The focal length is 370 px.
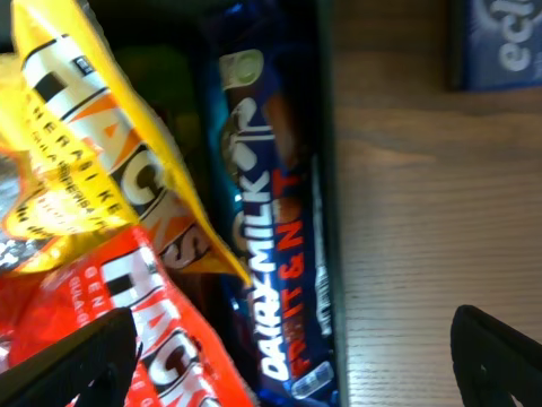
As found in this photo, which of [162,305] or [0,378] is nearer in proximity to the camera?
[0,378]

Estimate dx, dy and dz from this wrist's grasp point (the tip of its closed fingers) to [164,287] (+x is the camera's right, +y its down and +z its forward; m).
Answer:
(-0.039, -0.007, 0.025)

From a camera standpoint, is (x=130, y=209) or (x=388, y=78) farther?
(x=388, y=78)

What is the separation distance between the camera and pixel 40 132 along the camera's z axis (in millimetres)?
110

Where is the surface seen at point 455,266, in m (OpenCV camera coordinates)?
(0.094, 0.032, 0.181)

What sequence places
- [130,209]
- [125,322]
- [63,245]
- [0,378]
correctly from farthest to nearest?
[63,245], [130,209], [125,322], [0,378]

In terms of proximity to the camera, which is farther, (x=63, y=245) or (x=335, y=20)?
(x=335, y=20)

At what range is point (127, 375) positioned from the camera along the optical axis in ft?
0.30

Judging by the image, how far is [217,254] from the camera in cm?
12.9

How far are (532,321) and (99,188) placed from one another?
0.692 ft

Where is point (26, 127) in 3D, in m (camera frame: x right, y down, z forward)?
(-0.084, -0.026, 0.129)

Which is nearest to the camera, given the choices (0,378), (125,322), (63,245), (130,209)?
(0,378)

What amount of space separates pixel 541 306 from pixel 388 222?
91 mm

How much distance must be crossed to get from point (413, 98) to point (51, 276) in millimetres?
167

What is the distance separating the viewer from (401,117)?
0.556 feet

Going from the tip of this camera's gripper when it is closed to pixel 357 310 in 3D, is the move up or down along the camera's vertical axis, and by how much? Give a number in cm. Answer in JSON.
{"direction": "down", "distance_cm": 2.2}

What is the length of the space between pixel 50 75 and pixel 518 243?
0.20 m

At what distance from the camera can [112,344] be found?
0.09 metres

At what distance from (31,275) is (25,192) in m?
0.04

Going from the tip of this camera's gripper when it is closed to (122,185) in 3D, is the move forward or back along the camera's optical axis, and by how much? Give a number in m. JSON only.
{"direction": "forward", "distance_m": 0.019}

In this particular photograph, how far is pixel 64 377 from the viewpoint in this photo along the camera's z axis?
0.07m

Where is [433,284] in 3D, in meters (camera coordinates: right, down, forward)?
(0.084, 0.042, 0.185)

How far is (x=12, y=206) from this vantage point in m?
0.13

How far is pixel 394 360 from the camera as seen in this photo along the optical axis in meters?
0.20

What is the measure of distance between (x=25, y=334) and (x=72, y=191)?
5.6 centimetres

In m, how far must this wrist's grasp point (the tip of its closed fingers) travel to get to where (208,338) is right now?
0.04

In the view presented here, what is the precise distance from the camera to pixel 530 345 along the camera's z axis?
0.209 feet
